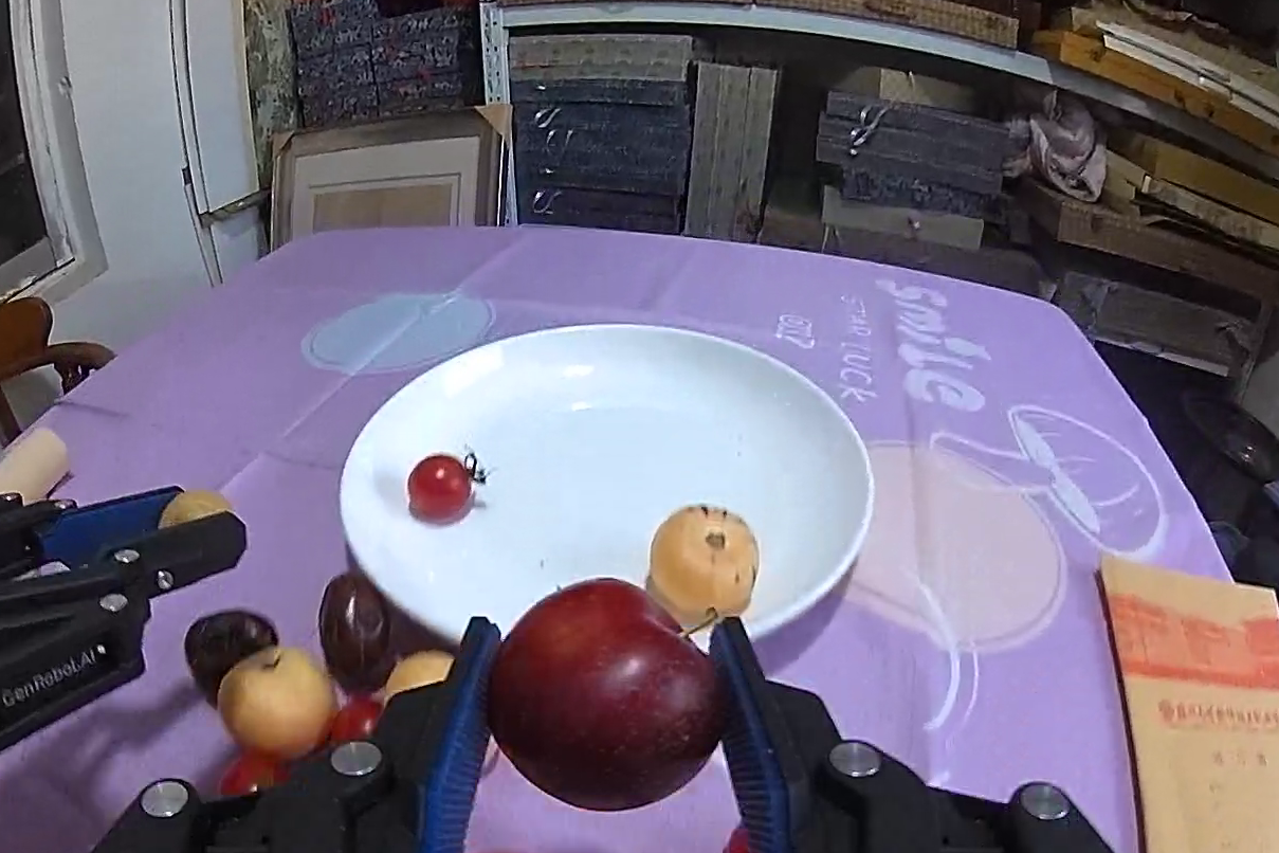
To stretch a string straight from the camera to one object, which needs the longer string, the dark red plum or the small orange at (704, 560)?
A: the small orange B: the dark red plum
A
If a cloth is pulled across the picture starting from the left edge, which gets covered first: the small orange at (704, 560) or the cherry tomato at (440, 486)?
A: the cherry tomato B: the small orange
A
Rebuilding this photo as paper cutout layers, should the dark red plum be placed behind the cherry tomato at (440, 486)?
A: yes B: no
B
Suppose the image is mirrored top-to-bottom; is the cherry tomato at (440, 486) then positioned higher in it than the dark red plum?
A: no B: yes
A
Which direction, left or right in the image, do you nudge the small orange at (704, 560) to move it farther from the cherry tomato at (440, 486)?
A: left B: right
B
